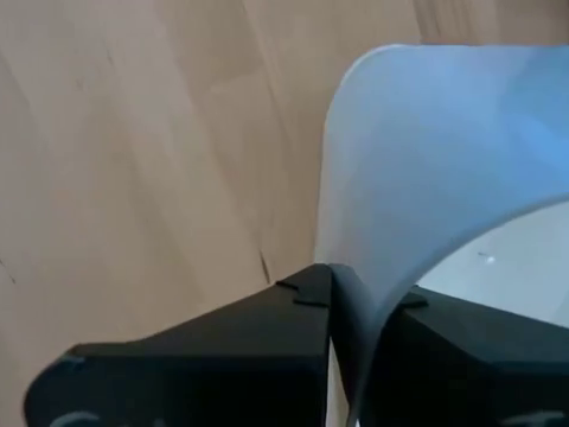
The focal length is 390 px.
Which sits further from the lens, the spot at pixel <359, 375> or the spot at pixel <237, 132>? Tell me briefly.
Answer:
Farther: the spot at pixel <237, 132>
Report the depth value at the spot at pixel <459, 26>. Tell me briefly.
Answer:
I'd estimate 24.7 centimetres.
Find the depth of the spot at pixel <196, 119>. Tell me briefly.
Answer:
About 24.2 centimetres from the camera.
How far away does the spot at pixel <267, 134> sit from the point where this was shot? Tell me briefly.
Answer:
Looks like 24.7 centimetres.
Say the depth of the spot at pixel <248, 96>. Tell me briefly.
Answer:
23.8 centimetres.
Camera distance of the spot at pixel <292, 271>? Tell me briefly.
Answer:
26.8 centimetres or so.
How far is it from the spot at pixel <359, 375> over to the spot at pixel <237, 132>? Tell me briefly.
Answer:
roughly 19.3 centimetres
